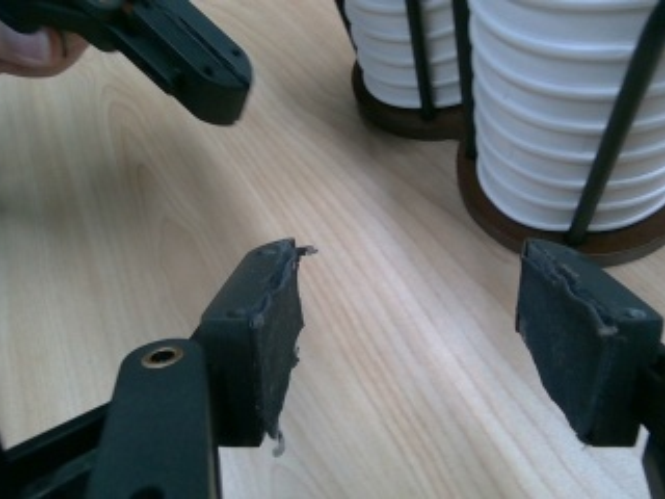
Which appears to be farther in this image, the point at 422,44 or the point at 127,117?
the point at 127,117

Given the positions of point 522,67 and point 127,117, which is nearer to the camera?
point 522,67

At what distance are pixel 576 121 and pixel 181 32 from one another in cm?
12.6

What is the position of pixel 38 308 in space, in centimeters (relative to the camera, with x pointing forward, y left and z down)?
(26.8, 16.4, 3.3)

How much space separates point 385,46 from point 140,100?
0.714 feet

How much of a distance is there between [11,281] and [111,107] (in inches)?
5.82

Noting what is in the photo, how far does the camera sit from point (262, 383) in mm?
73

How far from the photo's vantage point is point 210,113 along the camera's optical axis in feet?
0.501

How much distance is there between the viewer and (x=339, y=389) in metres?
0.188

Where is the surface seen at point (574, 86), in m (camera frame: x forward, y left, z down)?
(0.122, -0.069, -0.046)

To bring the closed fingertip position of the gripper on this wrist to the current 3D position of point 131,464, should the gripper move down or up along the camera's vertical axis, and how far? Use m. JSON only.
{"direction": "down", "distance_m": 0.017}

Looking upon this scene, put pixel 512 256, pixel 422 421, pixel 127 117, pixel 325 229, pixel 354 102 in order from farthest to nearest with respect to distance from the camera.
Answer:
pixel 127 117, pixel 354 102, pixel 325 229, pixel 512 256, pixel 422 421

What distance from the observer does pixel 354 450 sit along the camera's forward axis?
17.4 centimetres

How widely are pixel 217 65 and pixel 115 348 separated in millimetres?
157

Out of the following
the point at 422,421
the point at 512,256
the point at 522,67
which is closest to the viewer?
the point at 522,67

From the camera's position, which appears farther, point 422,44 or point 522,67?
point 422,44

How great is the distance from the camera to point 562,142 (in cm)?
14.1

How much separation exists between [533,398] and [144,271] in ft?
0.677

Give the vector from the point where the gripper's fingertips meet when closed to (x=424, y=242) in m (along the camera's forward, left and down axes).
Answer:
(0.101, -0.025, -0.010)

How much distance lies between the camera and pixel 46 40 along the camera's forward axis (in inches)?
6.47

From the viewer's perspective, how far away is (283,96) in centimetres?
30.3

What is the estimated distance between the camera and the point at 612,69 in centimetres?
11.4

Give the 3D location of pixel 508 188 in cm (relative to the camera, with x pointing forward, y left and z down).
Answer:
(17.8, -7.2, -2.5)

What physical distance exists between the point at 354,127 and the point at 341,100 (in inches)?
1.08

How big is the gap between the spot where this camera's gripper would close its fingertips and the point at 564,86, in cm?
7.3

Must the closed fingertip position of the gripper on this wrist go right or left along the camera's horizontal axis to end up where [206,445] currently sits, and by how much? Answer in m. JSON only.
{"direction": "left", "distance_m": 0.033}

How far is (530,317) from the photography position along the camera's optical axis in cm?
9.4
